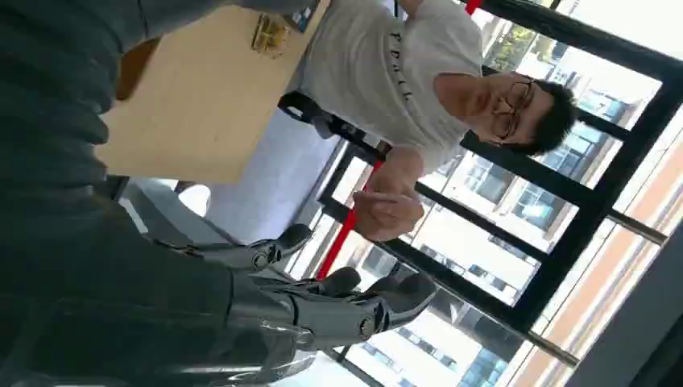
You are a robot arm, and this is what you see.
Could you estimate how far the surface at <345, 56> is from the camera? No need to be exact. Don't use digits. Ninety-five centimetres
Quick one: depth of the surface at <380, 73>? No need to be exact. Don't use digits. Ninety-one centimetres
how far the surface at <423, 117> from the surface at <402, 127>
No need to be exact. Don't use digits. Six centimetres
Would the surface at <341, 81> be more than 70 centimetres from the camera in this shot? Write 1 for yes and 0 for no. 1
